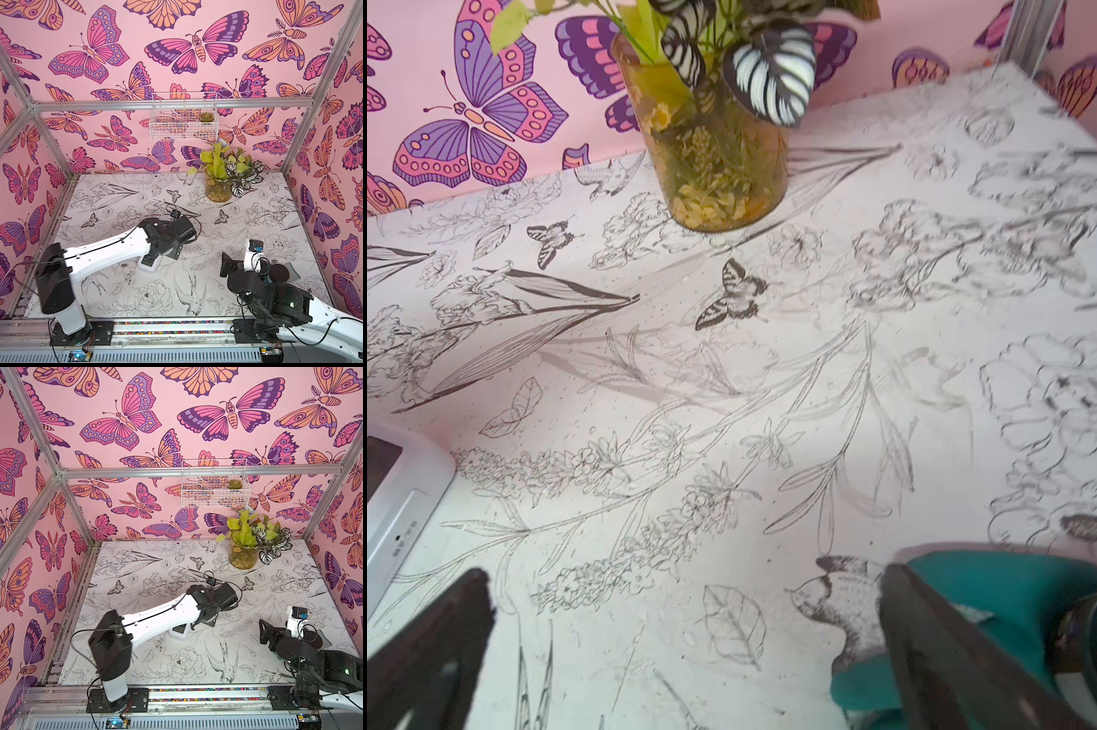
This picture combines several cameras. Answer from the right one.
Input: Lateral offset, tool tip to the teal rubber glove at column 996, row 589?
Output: 16.3 cm right or so.
